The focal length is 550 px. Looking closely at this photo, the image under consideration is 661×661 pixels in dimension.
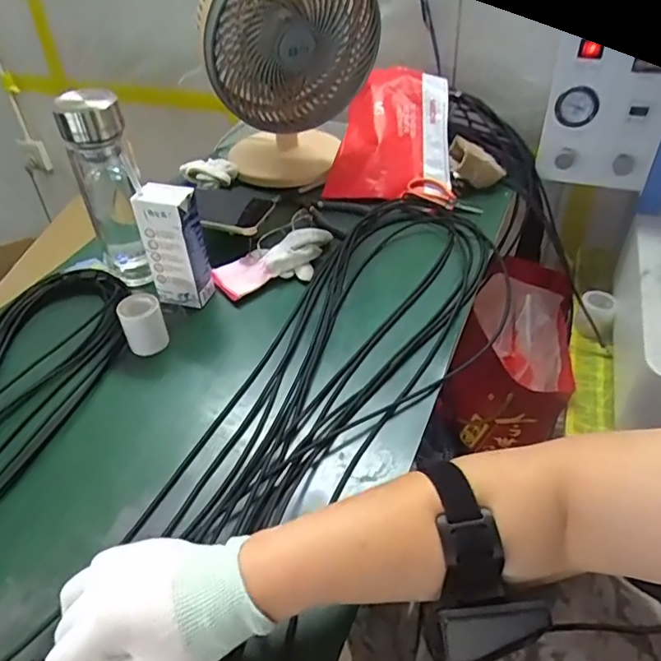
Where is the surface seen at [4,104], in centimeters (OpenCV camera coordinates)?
(-90.5, -62.7, 153.0)

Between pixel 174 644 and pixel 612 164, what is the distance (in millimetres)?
840

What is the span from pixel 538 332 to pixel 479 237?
21.2 centimetres

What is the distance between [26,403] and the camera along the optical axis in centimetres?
52.9

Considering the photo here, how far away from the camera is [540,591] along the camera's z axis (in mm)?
359

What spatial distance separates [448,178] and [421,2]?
45.6 centimetres

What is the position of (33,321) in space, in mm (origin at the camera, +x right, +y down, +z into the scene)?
(-326, -10, 605)

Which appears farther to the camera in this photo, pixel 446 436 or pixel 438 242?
pixel 446 436

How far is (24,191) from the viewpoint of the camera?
1.684 meters

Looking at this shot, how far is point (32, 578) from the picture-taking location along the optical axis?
15.60 inches

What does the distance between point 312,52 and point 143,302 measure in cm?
41.7

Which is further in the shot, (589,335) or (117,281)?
(589,335)

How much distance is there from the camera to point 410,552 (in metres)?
0.324

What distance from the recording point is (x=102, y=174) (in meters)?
0.603

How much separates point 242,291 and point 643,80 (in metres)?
0.640

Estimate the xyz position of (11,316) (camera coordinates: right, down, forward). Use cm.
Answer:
(-35.4, -1.5, 61.1)

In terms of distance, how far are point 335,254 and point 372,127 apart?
27.2 cm

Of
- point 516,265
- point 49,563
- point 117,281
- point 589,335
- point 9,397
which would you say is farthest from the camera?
point 516,265

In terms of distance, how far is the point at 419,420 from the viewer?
49.4 cm

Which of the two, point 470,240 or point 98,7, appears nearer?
point 470,240

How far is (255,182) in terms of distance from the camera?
0.839 m

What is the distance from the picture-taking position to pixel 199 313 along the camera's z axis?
0.618 m

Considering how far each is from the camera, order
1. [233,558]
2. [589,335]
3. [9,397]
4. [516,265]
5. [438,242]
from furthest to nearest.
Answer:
[516,265]
[589,335]
[438,242]
[9,397]
[233,558]
